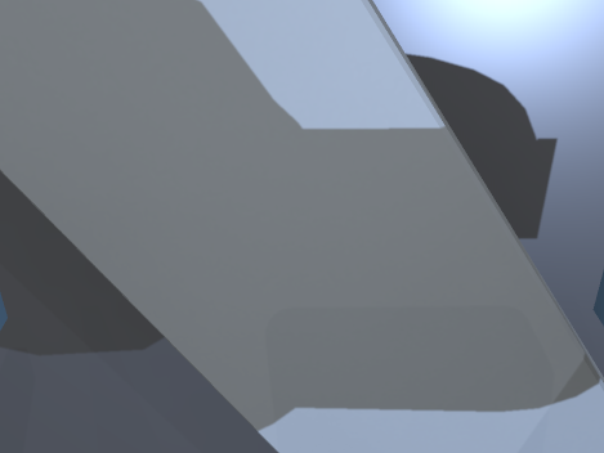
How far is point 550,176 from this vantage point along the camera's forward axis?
105mm

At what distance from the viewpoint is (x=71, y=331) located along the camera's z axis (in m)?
0.123

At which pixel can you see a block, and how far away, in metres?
(298, 223), 0.077 metres

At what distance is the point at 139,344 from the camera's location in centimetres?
12.5

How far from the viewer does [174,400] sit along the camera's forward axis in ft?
0.433

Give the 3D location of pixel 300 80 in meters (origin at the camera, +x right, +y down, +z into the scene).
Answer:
(0.000, -0.016, 0.068)

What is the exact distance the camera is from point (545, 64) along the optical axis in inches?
3.78

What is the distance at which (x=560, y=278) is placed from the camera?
11.5 cm

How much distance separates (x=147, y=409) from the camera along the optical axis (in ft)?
0.438

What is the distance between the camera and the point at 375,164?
0.073m
